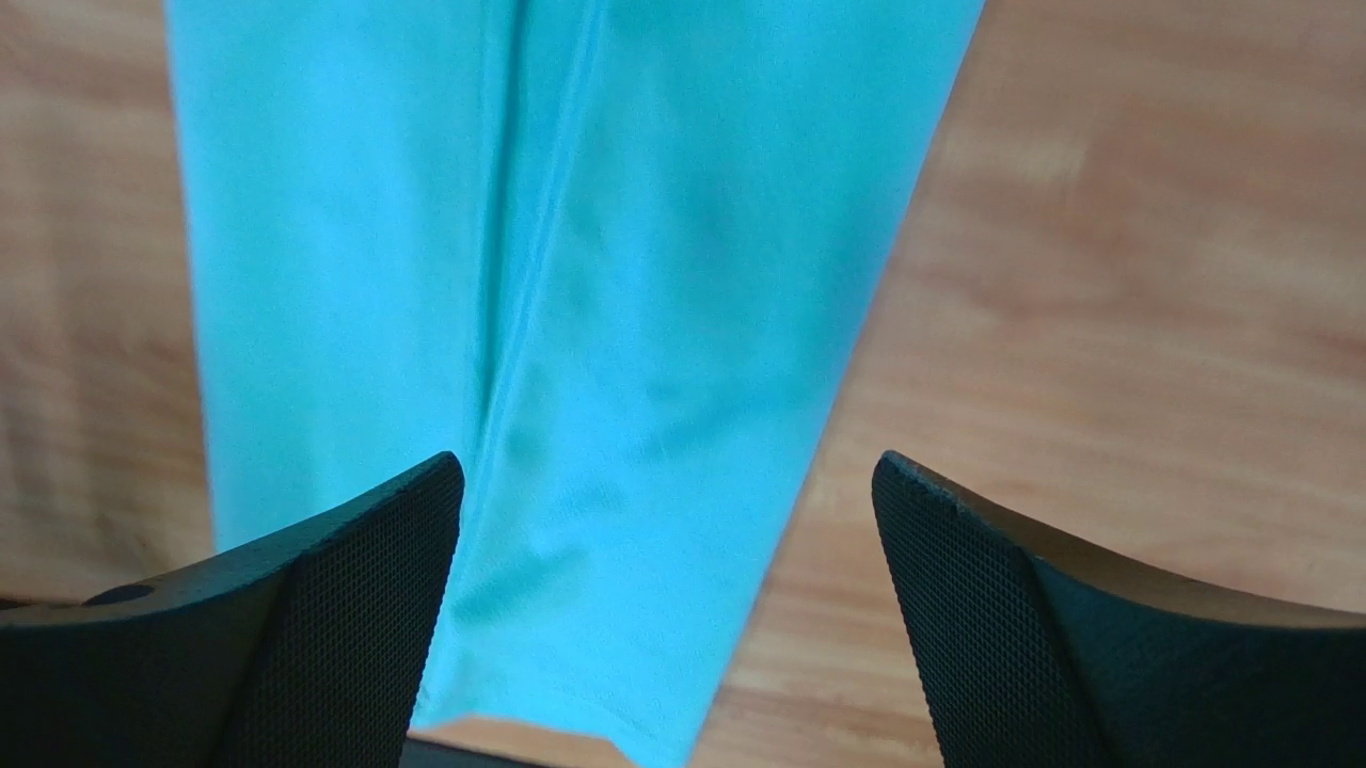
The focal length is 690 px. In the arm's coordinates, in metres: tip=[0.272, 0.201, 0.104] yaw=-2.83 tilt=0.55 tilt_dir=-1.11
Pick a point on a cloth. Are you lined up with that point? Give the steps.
Cloth: pixel (548, 204)
Going straight down, the gripper lands at: (697, 347)
Gap right in the image ~ -0.047 m
Gap up in the image ~ 0.048 m
Image right, in the arm's axes = (cos(yaw), sin(yaw)) = (cos(-2.83), sin(-2.83)) = (-0.952, -0.307)
Image up, in the arm's axes = (-sin(yaw), cos(yaw)) = (0.307, -0.952)
Move = gap right * image right + gap up * image up = -0.047 * (-0.952, -0.307) + 0.048 * (0.307, -0.952) = (0.059, -0.031) m
Target = tip + move = (0.272, 0.201) + (0.059, -0.031) = (0.331, 0.170) m
Distance to move = sqrt(0.059**2 + (-0.031)**2) = 0.067 m
Lined up (within 0.02 m)? 0.067 >= 0.02, so no
